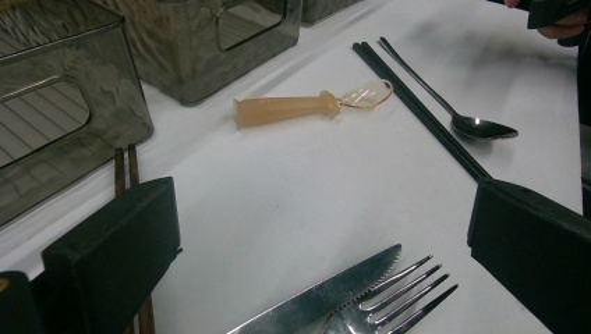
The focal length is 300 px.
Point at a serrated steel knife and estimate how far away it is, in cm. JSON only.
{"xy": [318, 301], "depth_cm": 14.1}
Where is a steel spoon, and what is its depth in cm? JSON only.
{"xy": [481, 128], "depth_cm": 23.2}
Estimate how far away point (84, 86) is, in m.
0.149
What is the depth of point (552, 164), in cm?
22.9
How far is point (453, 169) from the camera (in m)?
0.216
